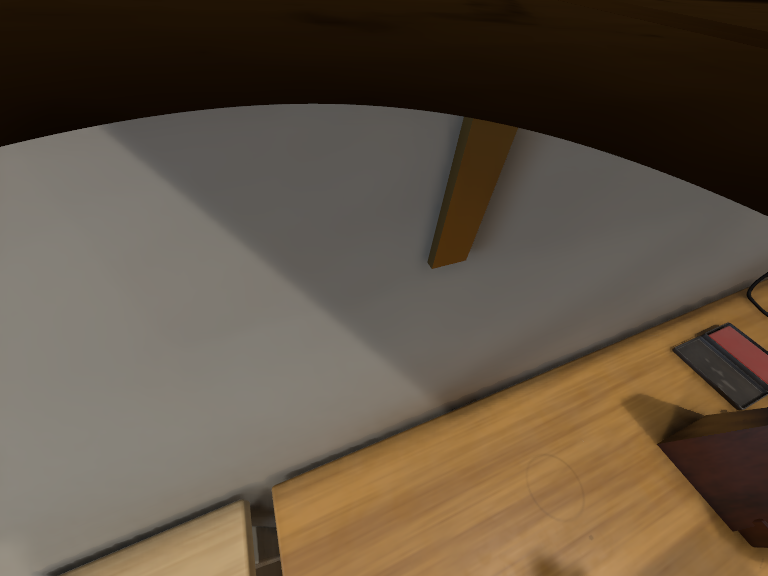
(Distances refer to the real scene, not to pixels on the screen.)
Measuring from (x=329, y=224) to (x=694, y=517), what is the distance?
553 millimetres

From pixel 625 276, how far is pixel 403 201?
0.291m

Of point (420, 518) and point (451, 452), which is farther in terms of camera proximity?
point (451, 452)

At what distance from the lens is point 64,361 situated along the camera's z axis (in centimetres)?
11.1

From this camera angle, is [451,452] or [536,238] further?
[451,452]

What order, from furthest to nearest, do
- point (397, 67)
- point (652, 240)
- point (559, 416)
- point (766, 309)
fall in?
point (766, 309), point (559, 416), point (652, 240), point (397, 67)

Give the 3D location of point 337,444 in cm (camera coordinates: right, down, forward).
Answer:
(-5.7, 19.2, 36.0)

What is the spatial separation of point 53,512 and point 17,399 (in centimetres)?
16.7

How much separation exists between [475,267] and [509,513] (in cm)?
34.0

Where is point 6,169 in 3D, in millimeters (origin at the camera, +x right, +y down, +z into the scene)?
(-85, -27, 66)

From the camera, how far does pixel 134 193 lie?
0.078 m

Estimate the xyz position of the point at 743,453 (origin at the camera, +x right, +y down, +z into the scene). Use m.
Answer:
(0.406, 0.187, 0.331)

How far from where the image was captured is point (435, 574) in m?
0.308

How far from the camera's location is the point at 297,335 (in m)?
0.156

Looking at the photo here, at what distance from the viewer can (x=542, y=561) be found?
1.049 ft

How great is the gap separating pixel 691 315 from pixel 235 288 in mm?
783

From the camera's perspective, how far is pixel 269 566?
0.848 meters

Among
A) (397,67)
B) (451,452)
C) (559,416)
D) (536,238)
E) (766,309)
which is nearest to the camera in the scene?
(397,67)

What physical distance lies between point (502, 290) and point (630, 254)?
0.136 m

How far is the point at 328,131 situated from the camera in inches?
3.35

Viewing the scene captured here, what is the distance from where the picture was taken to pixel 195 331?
0.125m

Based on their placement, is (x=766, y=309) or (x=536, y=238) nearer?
(x=536, y=238)

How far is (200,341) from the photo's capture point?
0.430 ft
